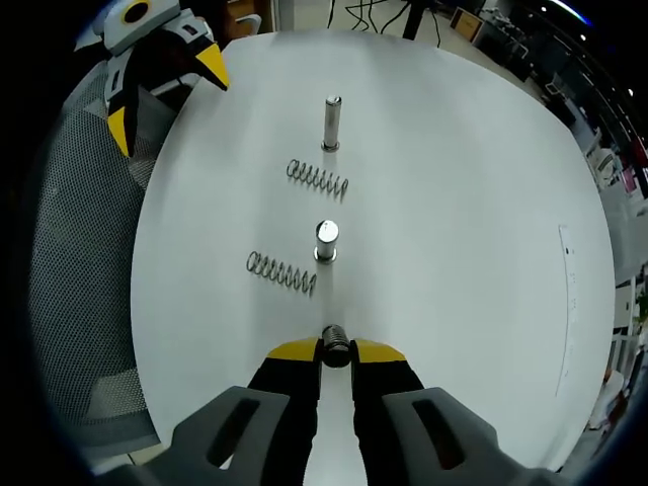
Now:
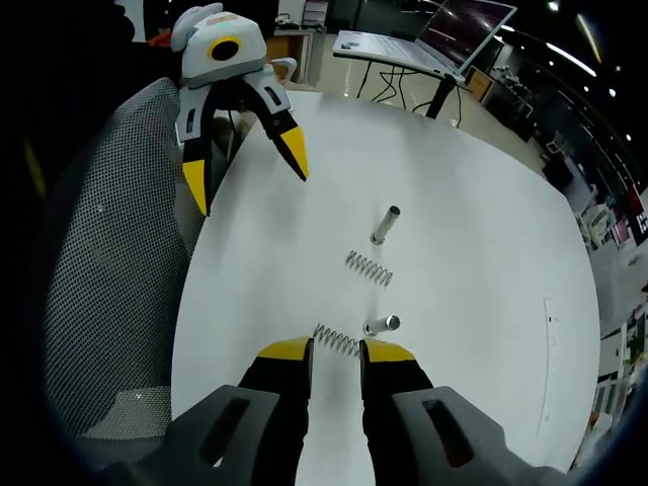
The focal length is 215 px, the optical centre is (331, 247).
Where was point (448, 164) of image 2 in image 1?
[423, 75]
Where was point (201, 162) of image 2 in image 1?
[122, 109]
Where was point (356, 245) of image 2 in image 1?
[302, 156]
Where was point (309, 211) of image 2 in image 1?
[251, 133]
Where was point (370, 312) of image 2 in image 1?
hidden
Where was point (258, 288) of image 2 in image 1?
[197, 223]
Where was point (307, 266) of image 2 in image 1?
[246, 189]
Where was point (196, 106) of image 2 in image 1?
[120, 67]
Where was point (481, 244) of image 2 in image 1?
[473, 153]
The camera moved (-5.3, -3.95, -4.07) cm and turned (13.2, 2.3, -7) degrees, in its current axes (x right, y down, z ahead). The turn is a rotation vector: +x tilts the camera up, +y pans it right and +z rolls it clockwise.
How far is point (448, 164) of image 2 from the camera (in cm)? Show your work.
In image 1: (423, 75)
Lens distortion: too large to triangulate
Depth by eye ≈ 34.4 cm
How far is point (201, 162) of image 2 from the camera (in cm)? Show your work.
In image 1: (122, 109)
Lens distortion: too large to triangulate
Depth by eye ≈ 14.2 cm
